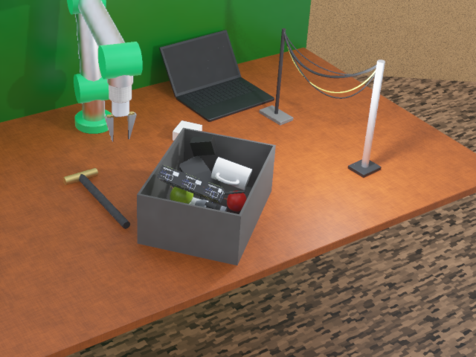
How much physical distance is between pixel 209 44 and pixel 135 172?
752 mm

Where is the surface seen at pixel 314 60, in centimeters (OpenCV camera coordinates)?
(31.6, -48.4, 365.3)

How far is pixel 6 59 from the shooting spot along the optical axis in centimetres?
298.4

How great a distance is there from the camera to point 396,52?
5.58m

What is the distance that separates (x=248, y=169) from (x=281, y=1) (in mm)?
1142

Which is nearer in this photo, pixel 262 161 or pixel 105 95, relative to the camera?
pixel 262 161

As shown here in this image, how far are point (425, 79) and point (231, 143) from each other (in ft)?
10.48

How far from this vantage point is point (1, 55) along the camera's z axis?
2.97 metres

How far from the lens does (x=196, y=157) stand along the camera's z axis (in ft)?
9.01

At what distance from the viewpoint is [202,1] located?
3336mm

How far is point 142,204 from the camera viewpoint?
247.8 centimetres

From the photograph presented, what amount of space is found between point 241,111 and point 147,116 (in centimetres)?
34.3

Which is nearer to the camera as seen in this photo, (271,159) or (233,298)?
(271,159)

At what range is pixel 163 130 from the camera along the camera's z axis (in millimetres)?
3107

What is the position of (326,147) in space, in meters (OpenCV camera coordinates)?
(0.304, -0.107, 3.071)

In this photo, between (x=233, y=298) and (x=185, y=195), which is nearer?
(x=185, y=195)

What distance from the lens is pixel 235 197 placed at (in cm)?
267.7
